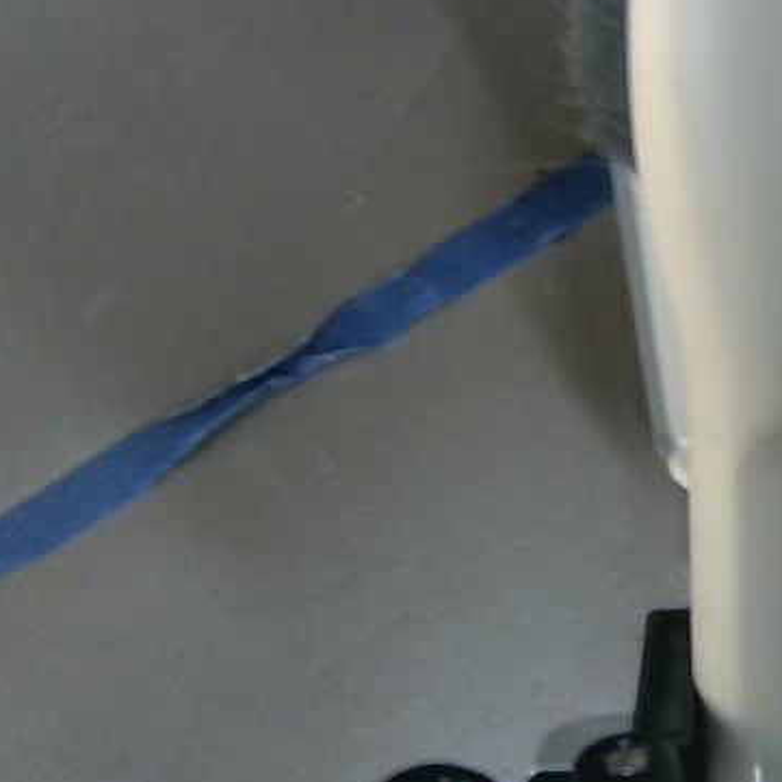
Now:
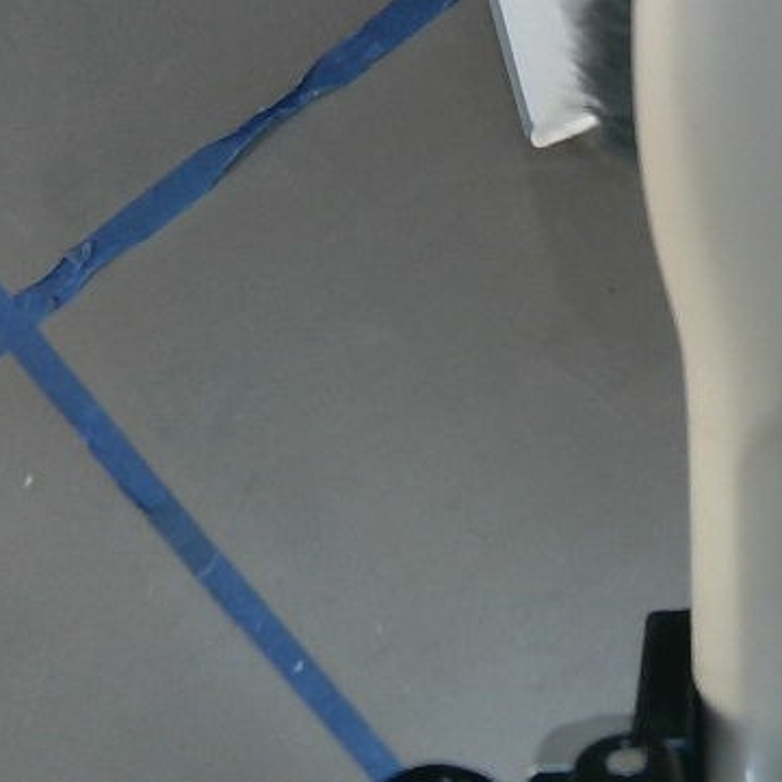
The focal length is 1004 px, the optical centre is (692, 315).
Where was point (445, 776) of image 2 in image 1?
on the gripper
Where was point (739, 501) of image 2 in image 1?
moved
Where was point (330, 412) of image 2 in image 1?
out of view
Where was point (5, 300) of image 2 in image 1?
out of view
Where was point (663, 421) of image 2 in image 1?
out of view
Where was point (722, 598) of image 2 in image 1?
moved
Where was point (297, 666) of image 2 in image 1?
out of view
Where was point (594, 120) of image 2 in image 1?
out of view
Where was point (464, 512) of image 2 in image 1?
out of view
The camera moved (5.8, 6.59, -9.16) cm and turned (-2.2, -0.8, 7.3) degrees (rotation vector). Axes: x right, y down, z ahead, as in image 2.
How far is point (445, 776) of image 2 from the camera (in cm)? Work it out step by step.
Match in image 1: it moves with the camera, so can't triangulate
Estimated depth ≈ 10.7 cm
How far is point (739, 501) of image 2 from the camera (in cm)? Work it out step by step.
Match in image 1: it moved, so can't triangulate
Estimated depth ≈ 12.7 cm
